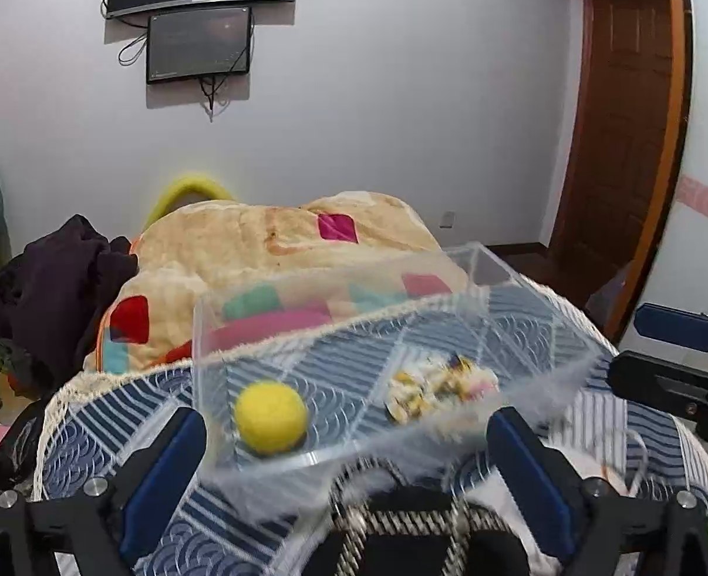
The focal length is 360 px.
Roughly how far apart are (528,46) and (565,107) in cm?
51.2

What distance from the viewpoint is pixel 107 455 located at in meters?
0.211

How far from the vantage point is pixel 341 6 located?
1.178m

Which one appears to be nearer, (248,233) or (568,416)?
(568,416)

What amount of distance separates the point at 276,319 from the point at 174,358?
198 mm

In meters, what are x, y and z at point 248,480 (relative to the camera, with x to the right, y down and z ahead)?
(-0.050, 0.089, 0.146)

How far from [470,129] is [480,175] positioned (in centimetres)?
27.7

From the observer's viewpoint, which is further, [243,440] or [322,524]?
[243,440]

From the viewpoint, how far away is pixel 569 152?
1930mm

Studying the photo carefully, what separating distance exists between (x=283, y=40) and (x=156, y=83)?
0.524 metres

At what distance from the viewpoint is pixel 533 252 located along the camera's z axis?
7.539 ft

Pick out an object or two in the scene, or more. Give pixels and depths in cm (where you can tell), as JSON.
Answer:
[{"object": "clear plastic box", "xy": [494, 266]}, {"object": "yellow felt ball", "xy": [270, 416], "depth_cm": 21.1}]

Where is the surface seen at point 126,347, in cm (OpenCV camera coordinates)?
(-36.9, 9.1, 49.6)

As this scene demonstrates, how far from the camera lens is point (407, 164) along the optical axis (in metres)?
1.677

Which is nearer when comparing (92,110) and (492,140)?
(92,110)

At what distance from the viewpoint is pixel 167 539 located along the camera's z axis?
0.165m

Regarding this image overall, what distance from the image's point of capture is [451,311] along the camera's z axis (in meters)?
0.362

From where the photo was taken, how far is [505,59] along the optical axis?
1546 millimetres
